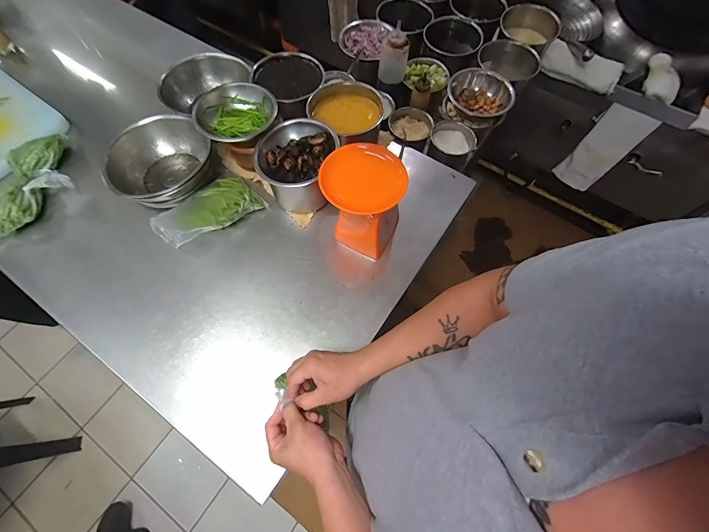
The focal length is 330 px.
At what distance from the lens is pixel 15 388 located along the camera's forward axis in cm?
136.6

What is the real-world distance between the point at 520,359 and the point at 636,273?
99 millimetres

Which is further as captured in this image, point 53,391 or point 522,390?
point 53,391

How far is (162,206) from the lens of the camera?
0.724 meters

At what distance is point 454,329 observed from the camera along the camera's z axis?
0.449 m

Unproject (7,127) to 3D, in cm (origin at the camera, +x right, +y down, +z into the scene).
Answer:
(-85.2, -34.0, 81.5)

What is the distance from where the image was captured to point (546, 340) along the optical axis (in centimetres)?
24.1

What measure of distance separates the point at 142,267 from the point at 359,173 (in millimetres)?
503

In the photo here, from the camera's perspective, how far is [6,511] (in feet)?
3.955

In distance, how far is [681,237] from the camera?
223 millimetres

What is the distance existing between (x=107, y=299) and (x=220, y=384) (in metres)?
0.306

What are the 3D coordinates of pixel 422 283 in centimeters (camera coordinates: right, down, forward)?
(30.4, 7.6, 148.3)

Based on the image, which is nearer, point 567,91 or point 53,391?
point 567,91

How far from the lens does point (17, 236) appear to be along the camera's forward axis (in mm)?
739

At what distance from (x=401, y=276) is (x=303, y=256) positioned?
0.212m

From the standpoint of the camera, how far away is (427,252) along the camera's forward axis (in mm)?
705

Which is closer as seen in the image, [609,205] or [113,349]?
[113,349]

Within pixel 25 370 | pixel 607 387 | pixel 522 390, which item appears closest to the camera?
pixel 607 387

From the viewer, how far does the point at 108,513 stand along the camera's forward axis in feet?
3.820

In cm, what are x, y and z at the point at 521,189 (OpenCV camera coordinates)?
(85.7, -38.9, 169.6)

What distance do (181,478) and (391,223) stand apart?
1.272 metres

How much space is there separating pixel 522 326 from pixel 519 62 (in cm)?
103.7

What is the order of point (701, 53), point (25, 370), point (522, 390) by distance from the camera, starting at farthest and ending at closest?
point (25, 370)
point (701, 53)
point (522, 390)
